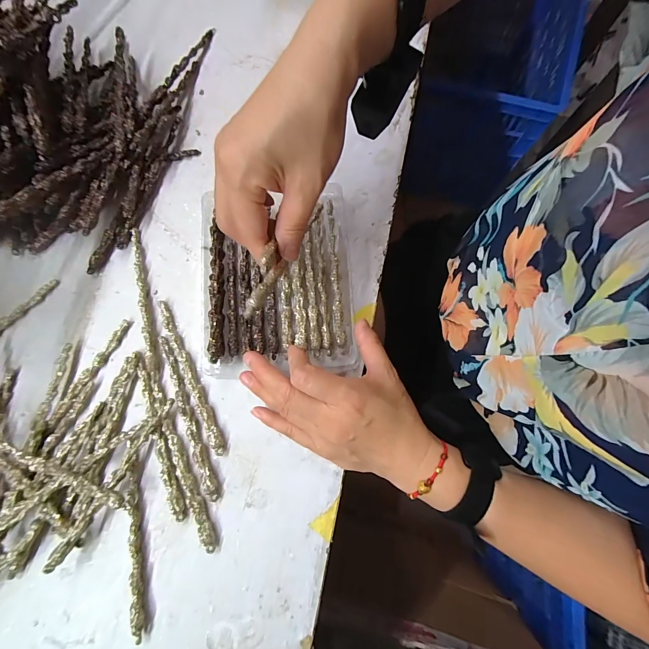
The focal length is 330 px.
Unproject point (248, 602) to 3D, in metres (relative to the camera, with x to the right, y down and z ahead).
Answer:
(-0.064, 0.234, 0.279)

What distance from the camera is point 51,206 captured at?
0.304 metres

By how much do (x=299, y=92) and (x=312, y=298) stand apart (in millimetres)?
170

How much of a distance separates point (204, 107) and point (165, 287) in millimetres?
215

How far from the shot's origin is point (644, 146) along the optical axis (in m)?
0.156

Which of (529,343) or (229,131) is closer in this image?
(229,131)

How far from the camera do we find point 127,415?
308mm

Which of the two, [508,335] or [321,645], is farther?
[321,645]

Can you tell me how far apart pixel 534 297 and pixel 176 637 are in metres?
0.380

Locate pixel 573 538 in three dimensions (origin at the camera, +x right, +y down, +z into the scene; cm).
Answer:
(19.4, 16.6, 25.8)

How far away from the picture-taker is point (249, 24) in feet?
1.279

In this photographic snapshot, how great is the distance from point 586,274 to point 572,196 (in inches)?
1.74

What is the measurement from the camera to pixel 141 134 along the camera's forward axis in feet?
1.052

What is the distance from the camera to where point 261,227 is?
22.1 cm

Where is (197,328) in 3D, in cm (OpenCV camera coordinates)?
(-12.5, 0.4, 32.6)

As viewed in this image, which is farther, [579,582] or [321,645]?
[321,645]

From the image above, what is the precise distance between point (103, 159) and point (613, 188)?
410mm

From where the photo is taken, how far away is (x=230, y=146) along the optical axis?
0.193m

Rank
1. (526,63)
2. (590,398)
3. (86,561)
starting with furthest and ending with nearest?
(526,63), (86,561), (590,398)

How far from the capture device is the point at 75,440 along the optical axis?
0.300m

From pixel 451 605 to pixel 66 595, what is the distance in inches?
22.79

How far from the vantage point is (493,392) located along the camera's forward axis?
274 mm

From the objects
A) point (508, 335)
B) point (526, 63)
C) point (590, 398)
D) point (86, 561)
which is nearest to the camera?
point (590, 398)
